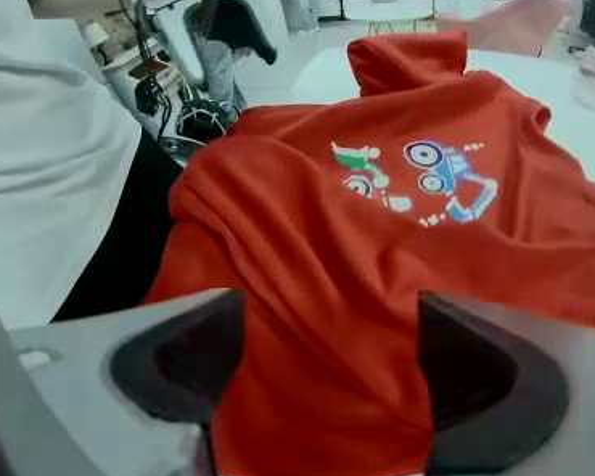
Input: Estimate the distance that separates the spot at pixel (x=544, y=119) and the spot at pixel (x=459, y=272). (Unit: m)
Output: 0.229 meters
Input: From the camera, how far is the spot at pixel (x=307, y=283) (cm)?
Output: 16.3 centimeters
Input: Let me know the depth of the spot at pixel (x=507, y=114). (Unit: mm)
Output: 194 millimeters
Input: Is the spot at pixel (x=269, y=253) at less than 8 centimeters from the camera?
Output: No
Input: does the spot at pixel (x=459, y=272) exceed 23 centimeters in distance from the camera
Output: No
